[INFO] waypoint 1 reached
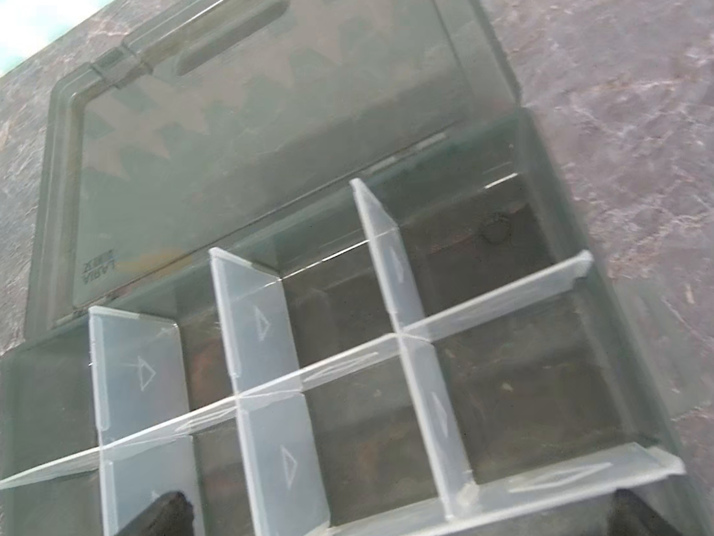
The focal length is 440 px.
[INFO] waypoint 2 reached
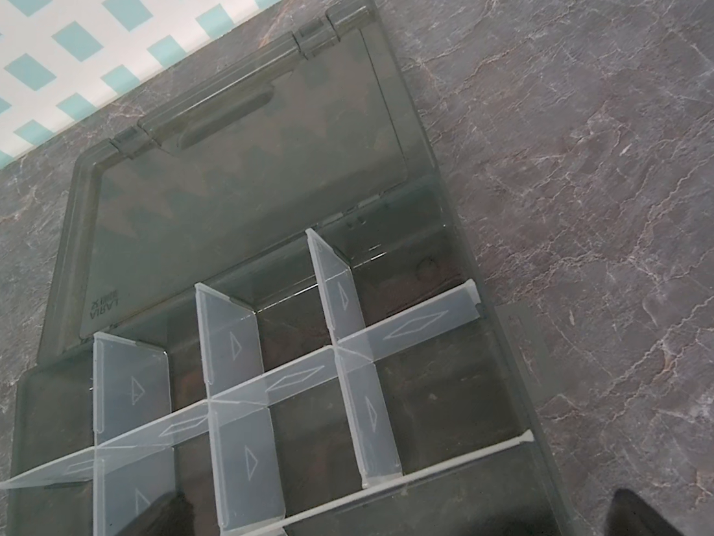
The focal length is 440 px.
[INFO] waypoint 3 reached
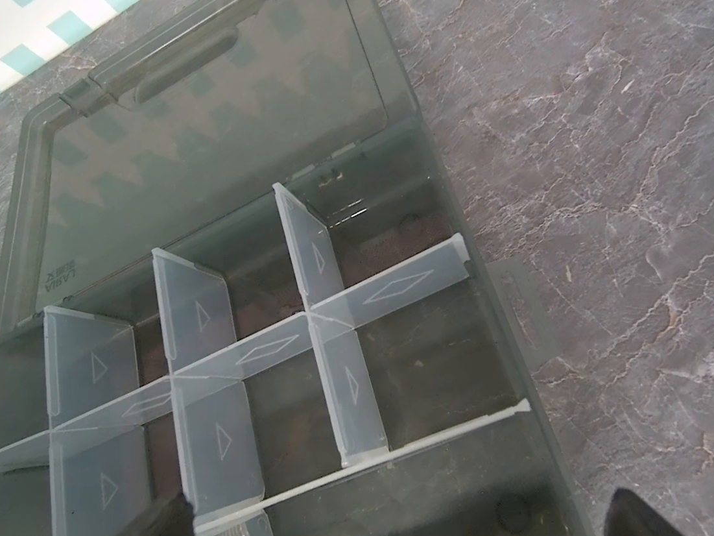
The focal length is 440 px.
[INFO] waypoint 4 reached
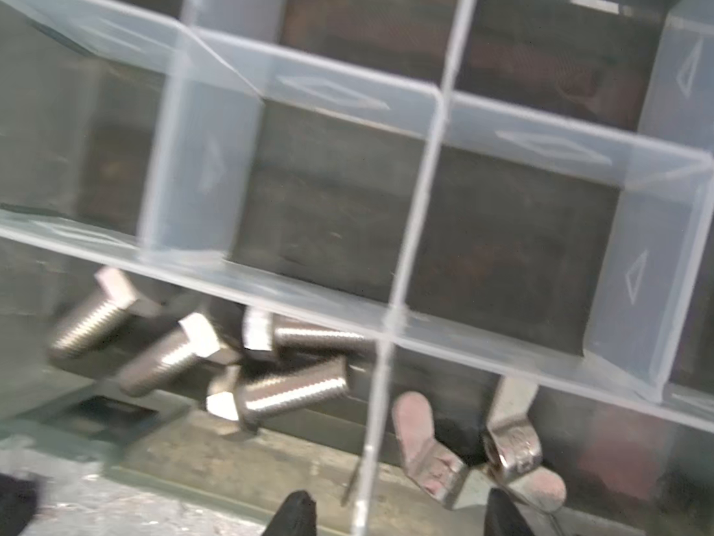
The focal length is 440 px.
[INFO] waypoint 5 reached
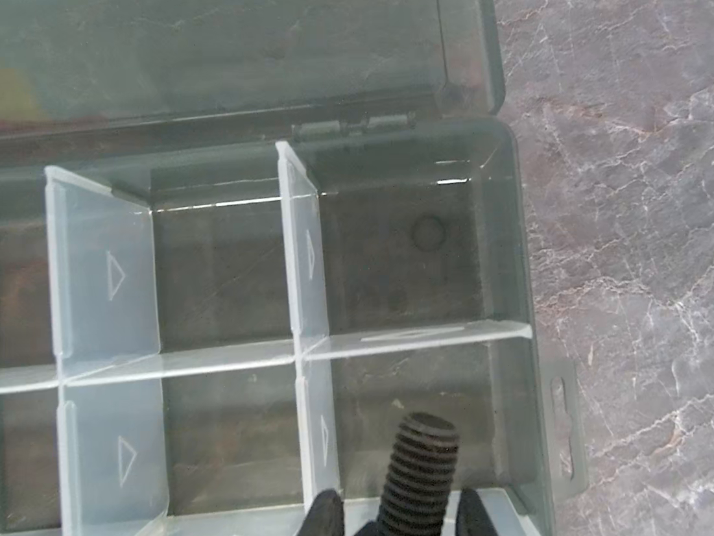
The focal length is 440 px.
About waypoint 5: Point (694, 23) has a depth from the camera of 18.3cm.
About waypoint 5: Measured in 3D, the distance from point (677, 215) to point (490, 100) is 9.5cm.
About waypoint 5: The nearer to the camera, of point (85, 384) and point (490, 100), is point (85, 384).
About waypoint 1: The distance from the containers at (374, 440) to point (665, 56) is 22.3cm.
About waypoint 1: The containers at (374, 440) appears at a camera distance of 21.2cm.
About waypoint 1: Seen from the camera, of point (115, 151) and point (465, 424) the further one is point (115, 151).
